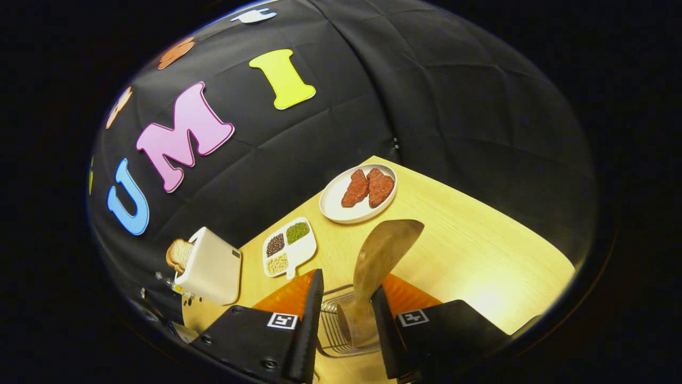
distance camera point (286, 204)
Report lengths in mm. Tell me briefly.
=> Its depth is about 625 mm.
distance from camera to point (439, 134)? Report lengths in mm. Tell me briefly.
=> 589 mm from the camera.
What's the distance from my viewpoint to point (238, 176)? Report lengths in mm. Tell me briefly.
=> It's 500 mm away.
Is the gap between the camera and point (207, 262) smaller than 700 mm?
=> Yes
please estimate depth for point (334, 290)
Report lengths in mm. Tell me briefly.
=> It's about 242 mm away.
